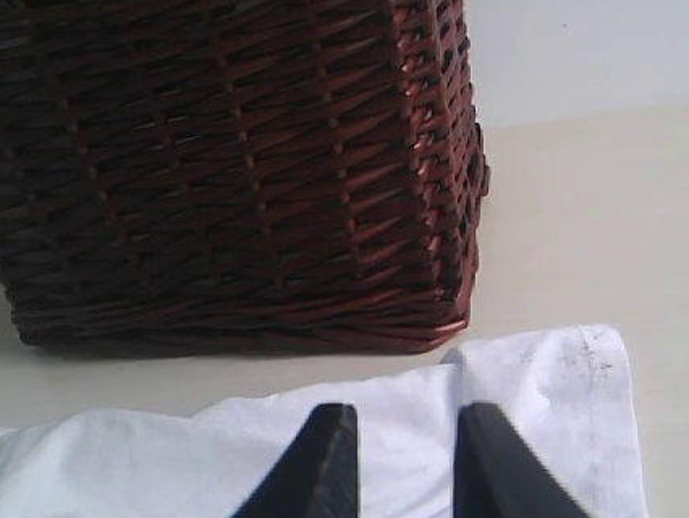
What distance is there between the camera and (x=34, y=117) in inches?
15.65

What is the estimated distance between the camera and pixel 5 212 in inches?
17.27

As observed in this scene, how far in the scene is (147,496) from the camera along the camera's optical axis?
0.36 meters

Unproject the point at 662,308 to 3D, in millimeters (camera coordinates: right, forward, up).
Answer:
(168, 413, -26)

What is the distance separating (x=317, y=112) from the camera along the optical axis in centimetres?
36.8

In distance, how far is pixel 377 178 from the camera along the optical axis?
0.39 m

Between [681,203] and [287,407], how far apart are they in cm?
28.4

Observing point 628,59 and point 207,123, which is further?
point 628,59

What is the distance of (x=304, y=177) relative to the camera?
0.39 metres

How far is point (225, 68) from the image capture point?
363 millimetres

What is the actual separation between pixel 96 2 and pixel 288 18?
0.09 meters

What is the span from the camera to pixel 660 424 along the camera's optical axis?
0.35m

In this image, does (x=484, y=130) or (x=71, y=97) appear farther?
(x=484, y=130)

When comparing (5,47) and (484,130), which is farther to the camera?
(484,130)

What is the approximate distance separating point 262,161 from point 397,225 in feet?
0.24

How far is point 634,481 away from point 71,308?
314 mm

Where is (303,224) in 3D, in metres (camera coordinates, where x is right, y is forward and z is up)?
(-0.021, 0.404, 0.018)

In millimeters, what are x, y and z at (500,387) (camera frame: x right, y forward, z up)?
(76, 383, -62)

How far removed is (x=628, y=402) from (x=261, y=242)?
19.6 centimetres

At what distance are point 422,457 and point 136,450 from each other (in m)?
0.14

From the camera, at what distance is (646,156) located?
1.823 ft
